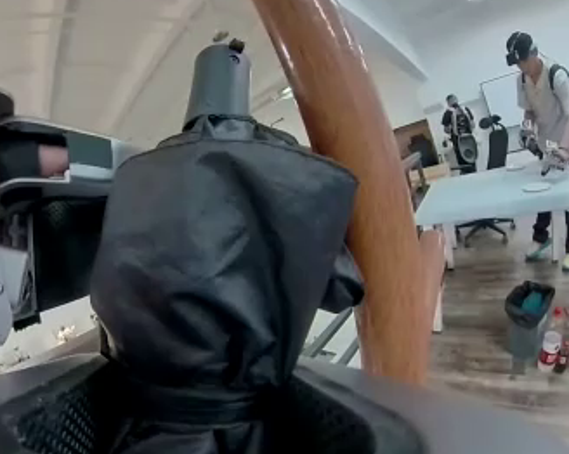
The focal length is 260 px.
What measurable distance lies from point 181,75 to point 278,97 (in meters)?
2.548

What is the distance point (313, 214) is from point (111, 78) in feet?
16.841

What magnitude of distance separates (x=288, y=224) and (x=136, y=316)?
0.055 metres

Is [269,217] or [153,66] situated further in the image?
[153,66]

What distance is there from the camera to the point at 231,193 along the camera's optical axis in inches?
3.07

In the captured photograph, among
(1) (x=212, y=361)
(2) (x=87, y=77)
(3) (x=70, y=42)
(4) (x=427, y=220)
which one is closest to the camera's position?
(1) (x=212, y=361)

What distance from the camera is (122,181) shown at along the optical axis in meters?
0.080

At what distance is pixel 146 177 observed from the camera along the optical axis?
77 millimetres

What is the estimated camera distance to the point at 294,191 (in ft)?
0.265

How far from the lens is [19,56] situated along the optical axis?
6.025 ft

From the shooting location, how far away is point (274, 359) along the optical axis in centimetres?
8.2

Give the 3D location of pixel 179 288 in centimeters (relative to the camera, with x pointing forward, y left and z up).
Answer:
(6.7, 2.8, -1.7)

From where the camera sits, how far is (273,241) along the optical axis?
0.079 m

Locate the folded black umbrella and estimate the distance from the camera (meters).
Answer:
(214,285), 0.070 meters

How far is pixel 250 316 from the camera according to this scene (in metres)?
0.074

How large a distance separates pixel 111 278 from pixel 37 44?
4.116 metres

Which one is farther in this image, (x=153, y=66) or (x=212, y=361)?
(x=153, y=66)

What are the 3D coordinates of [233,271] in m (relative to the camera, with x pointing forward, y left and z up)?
(0.074, 0.014, -0.013)

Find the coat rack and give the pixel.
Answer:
[366,177]
